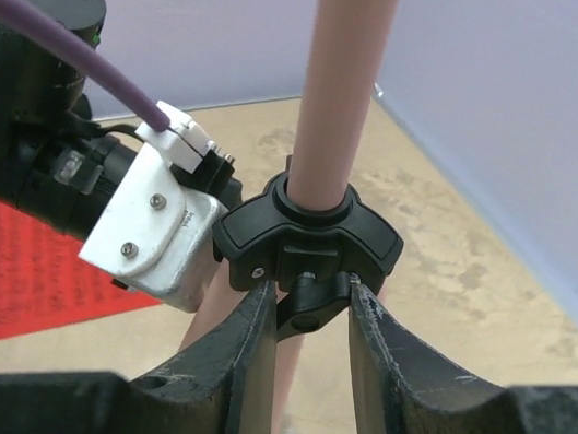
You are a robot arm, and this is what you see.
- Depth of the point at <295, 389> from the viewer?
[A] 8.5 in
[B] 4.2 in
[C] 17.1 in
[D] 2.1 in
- [C] 17.1 in
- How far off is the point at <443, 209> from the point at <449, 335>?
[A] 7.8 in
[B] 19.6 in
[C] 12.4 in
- [A] 7.8 in
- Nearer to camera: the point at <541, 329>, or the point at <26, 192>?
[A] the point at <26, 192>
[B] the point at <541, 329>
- [A] the point at <26, 192>
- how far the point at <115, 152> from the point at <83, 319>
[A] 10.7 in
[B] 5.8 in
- [A] 10.7 in
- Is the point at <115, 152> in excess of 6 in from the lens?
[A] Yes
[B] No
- [A] Yes
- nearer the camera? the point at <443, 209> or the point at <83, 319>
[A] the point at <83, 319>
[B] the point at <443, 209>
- [A] the point at <83, 319>
